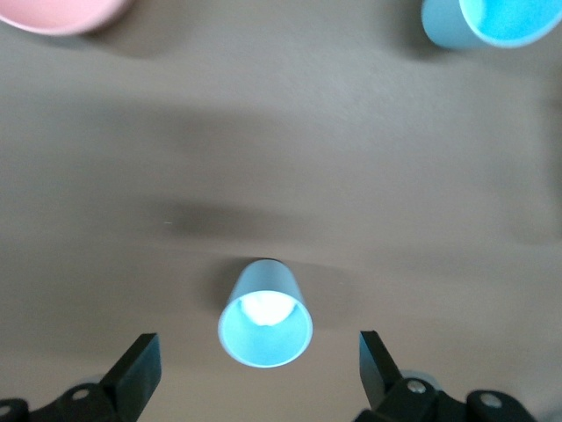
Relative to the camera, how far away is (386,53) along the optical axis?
290mm

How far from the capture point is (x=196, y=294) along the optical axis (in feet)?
1.187

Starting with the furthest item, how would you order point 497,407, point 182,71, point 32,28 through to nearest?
point 182,71
point 32,28
point 497,407

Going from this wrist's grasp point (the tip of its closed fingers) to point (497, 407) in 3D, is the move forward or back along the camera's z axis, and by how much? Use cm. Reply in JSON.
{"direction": "back", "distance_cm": 7.3}

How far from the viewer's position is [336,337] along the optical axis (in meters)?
0.382

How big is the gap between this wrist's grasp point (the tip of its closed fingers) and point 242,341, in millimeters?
167

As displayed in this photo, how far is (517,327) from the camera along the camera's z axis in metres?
0.382

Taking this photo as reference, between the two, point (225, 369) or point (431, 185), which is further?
point (225, 369)

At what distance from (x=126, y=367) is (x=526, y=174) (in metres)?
0.368

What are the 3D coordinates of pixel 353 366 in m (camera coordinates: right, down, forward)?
(0.082, 0.180, 0.396)

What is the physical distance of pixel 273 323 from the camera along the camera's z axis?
33.8 cm

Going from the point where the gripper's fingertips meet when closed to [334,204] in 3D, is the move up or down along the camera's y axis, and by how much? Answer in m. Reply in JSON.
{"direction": "up", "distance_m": 0.067}

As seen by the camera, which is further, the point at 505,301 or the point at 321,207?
the point at 505,301

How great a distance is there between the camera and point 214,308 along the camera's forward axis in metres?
0.367

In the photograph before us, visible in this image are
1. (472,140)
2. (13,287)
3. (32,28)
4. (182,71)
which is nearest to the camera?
(32,28)

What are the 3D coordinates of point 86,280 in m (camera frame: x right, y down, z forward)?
(-0.206, 0.072, 0.354)

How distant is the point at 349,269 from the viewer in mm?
355

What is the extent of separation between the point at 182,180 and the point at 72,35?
0.148 m

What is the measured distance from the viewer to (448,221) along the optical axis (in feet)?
1.114

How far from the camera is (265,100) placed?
11.83 inches

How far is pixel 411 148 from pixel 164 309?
302 mm

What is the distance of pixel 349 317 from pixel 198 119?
25.8cm

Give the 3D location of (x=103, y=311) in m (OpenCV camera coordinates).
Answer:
(-0.195, 0.108, 0.366)

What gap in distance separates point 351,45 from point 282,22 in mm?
61

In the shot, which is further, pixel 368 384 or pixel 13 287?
pixel 13 287

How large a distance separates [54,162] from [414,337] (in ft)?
1.358

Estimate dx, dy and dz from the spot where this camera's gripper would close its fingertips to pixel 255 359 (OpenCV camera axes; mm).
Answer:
(-14, 71, 139)
